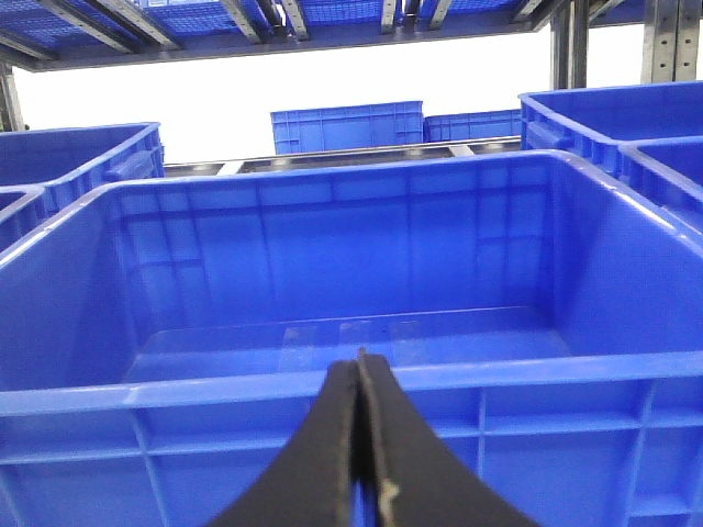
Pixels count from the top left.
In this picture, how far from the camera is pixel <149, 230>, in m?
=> ~0.519 metres
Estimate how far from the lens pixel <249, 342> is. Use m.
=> ~0.533 metres
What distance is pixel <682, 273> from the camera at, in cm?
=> ~30.5 centimetres
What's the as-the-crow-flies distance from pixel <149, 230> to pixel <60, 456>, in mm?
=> ~323 millimetres
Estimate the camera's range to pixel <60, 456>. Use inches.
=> ~8.7 inches
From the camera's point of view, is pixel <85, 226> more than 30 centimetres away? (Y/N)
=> Y
